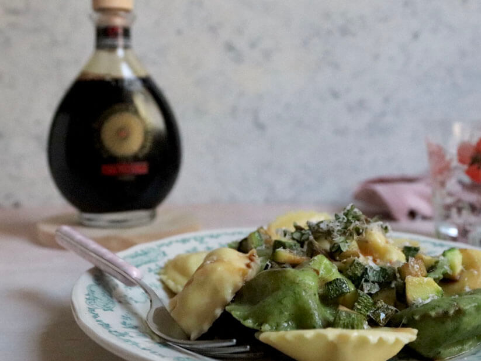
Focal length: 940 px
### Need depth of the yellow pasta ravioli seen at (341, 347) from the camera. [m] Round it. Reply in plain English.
The distance from the camera to the yellow pasta ravioli seen at (341, 347) is 0.39 meters.

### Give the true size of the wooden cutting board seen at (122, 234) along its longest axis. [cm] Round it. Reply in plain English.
End to end, the wooden cutting board seen at (122, 234) spans about 11 centimeters.

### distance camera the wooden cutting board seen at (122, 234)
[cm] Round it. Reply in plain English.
The estimated depth of the wooden cutting board seen at (122, 234) from the camera is 63 centimeters.

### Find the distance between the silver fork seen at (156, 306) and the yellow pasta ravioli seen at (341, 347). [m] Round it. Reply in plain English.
The silver fork seen at (156, 306) and the yellow pasta ravioli seen at (341, 347) sit about 0.11 meters from each other.

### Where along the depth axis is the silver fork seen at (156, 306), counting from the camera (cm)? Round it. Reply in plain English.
The silver fork seen at (156, 306) has a depth from the camera of 46 centimeters.

